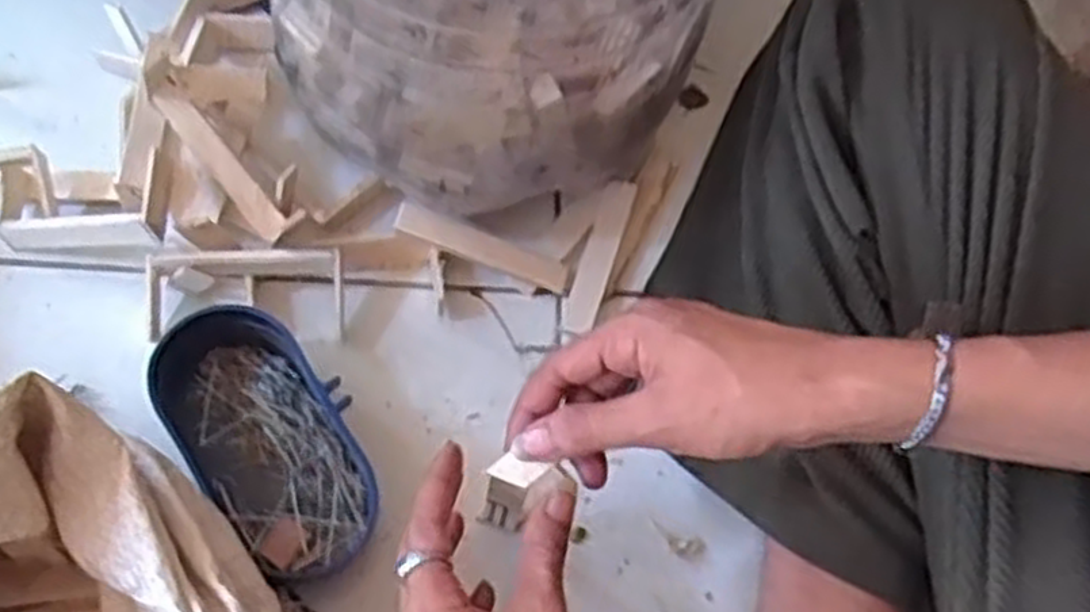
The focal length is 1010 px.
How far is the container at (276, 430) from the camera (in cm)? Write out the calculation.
Opposite edges: (174, 323), (357, 559)
Real span ≈ 16.3 cm
Span in the image = √((357 - 174)² + (559 - 323)²) = 299 px
Depth = focal length · real span / span in the image = 1010 · 16.3 / 299 = 55.1 cm
